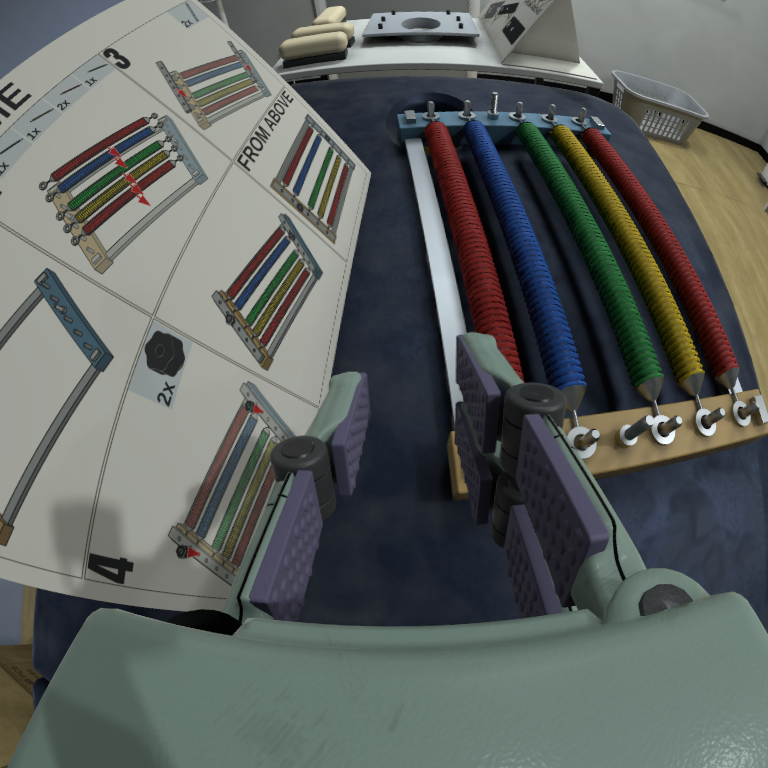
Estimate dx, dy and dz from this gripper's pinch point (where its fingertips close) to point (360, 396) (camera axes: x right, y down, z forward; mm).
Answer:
(-17, -7, 0)

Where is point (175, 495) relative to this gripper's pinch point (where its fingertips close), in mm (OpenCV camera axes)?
(-115, 46, 47)

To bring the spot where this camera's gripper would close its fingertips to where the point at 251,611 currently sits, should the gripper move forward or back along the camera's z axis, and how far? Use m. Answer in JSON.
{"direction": "back", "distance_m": 0.073}

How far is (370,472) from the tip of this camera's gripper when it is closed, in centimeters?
14.5

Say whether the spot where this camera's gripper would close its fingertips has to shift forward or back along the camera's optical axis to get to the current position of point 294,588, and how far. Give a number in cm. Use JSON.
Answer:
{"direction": "back", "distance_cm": 6.0}

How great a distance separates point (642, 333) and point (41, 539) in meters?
0.37

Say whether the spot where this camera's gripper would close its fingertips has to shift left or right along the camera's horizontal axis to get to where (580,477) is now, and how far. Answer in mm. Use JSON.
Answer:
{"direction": "right", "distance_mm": 24}

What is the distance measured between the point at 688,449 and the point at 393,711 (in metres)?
0.29

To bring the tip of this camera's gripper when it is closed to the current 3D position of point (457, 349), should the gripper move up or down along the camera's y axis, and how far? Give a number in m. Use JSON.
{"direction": "up", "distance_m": 0.023}

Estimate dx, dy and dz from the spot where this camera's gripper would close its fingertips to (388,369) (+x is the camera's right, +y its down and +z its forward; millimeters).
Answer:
(-6, -22, 167)

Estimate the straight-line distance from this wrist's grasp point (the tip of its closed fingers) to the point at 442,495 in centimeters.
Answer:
14.3

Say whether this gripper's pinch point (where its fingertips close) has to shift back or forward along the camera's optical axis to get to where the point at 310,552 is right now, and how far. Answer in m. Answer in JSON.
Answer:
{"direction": "back", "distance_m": 0.048}

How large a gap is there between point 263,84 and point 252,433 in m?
0.29

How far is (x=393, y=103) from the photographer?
1.575 feet

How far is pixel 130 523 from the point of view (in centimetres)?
15.3

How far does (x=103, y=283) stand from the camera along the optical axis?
0.16 meters

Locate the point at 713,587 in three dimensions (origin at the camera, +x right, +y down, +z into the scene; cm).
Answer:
(25.0, 15.4, 19.9)

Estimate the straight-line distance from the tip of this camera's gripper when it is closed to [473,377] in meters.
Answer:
0.03

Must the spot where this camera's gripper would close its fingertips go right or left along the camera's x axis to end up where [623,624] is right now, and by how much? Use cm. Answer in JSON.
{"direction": "right", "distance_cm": 1.6}

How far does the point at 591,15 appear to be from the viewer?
4.256 ft
